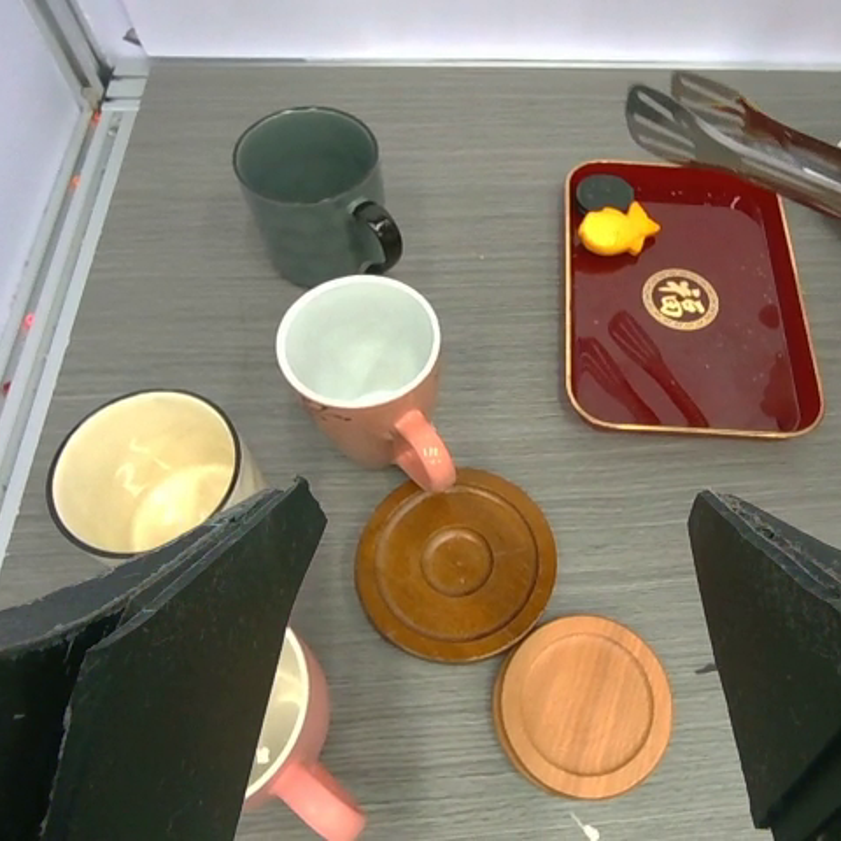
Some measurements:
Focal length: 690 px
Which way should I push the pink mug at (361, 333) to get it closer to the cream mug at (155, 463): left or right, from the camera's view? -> left
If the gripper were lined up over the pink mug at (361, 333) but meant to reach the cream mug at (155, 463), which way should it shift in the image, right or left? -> left
